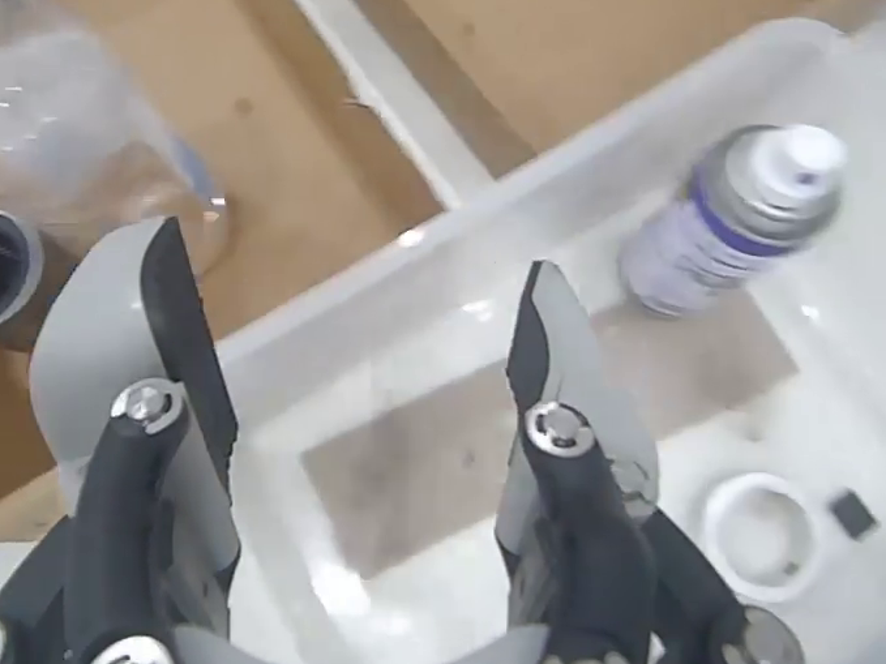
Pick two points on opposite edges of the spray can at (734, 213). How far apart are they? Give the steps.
Real size ≈ 4.3 cm
Edges: (701, 158), (767, 268)
Size in pixels = √((767 - 701)² + (268 - 158)²) = 128 px
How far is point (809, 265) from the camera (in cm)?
28.0
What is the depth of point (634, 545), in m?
0.08
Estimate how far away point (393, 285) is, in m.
0.21
